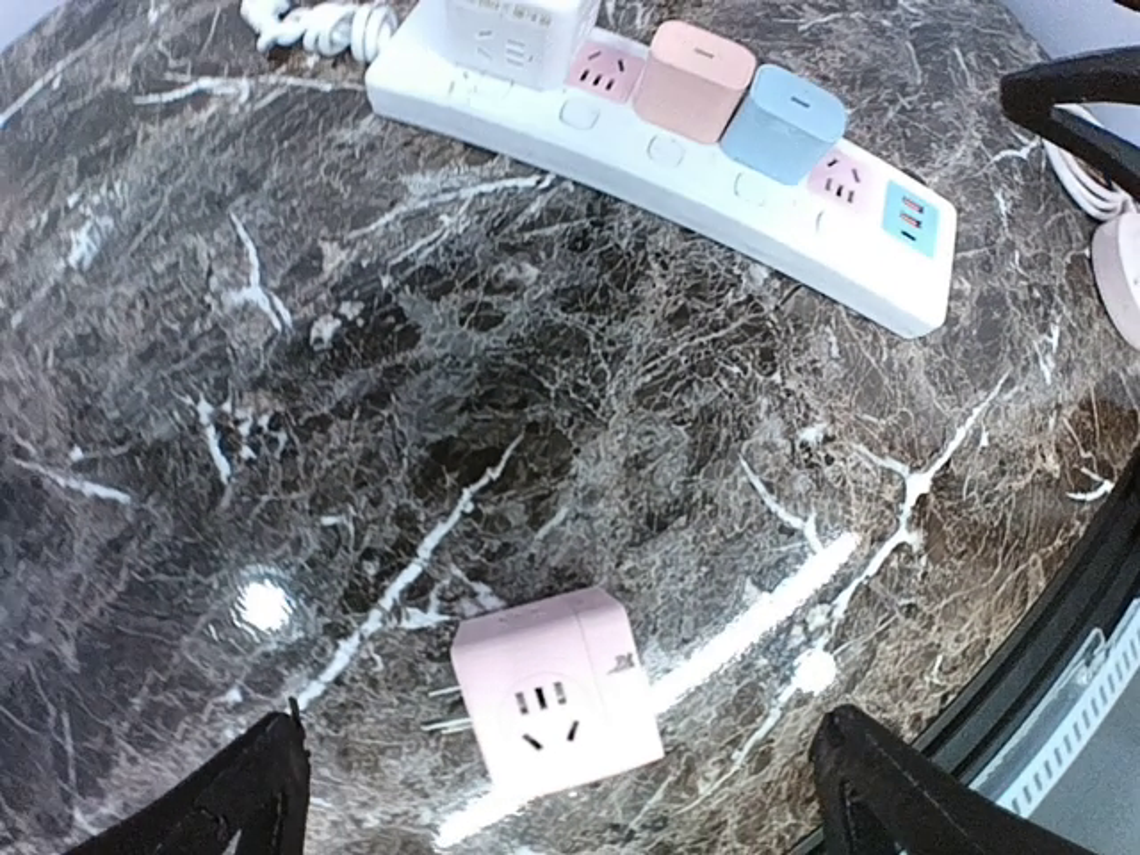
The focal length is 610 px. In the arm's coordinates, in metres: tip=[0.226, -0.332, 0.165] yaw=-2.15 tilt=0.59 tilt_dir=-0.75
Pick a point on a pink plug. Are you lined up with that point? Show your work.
Pink plug: pixel (553, 677)
Going straight down, the gripper lands at: (534, 647)
Error right in the image ≈ 0.005 m
Error up in the image ≈ -0.010 m
Image right, in the arm's axes = (cos(yaw), sin(yaw)) = (cos(-2.15), sin(-2.15)) = (-0.547, -0.837)
Image up, in the arm's axes = (-sin(yaw), cos(yaw)) = (0.837, -0.547)
Move = error right × image right + error up × image up = 0.005 × (-0.547, -0.837) + (-0.010) × (0.837, -0.547) = (-0.011, 0.001) m
New position = tip + move = (0.226, -0.332) + (-0.011, 0.001) = (0.215, -0.331) m
Length of the move = √((-0.011)² + 0.001²) = 0.011 m
Lined up (within 0.02 m)? 0.011 < 0.02, so yes
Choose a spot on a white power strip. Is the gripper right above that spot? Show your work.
White power strip: pixel (829, 244)
Going straight down, the gripper lands at: (534, 647)
Error right in the image ≈ 0.136 m
Error up in the image ≈ 0.159 m
Image right, in the arm's axes = (cos(yaw), sin(yaw)) = (cos(-2.15), sin(-2.15)) = (-0.547, -0.837)
Image up, in the arm's axes = (-sin(yaw), cos(yaw)) = (0.837, -0.547)
Move = error right × image right + error up × image up = 0.136 × (-0.547, -0.837) + 0.159 × (0.837, -0.547) = (0.059, -0.201) m
New position = tip + move = (0.226, -0.332) + (0.059, -0.201) = (0.285, -0.533) m
Length of the move = √(0.059² + (-0.201)²) = 0.209 m
Lined up (within 0.02 m)? 0.209 ≥ 0.02, so no
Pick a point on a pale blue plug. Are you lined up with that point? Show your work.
Pale blue plug: pixel (789, 120)
Going straight down, the gripper lands at: (534, 647)
Error right in the image ≈ 0.102 m
Error up in the image ≈ 0.193 m
Image right, in the arm's axes = (cos(yaw), sin(yaw)) = (cos(-2.15), sin(-2.15)) = (-0.547, -0.837)
Image up, in the arm's axes = (-sin(yaw), cos(yaw)) = (0.837, -0.547)
Move = error right × image right + error up × image up = 0.102 × (-0.547, -0.837) + 0.193 × (0.837, -0.547) = (0.106, -0.191) m
New position = tip + move = (0.226, -0.332) + (0.106, -0.191) = (0.332, -0.523) m
Length of the move = √(0.106² + (-0.191)²) = 0.218 m
Lined up (within 0.02 m)? 0.218 ≥ 0.02, so no
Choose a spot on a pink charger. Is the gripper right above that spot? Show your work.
Pink charger: pixel (699, 72)
Going straight down, the gripper lands at: (534, 647)
Error right in the image ≈ 0.065 m
Error up in the image ≈ 0.211 m
Image right, in the arm's axes = (cos(yaw), sin(yaw)) = (cos(-2.15), sin(-2.15)) = (-0.547, -0.837)
Image up, in the arm's axes = (-sin(yaw), cos(yaw)) = (0.837, -0.547)
Move = error right × image right + error up × image up = 0.065 × (-0.547, -0.837) + 0.211 × (0.837, -0.547) = (0.141, -0.170) m
New position = tip + move = (0.226, -0.332) + (0.141, -0.170) = (0.367, -0.502) m
Length of the move = √(0.141² + (-0.170)²) = 0.221 m
Lined up (within 0.02 m)? 0.221 ≥ 0.02, so no
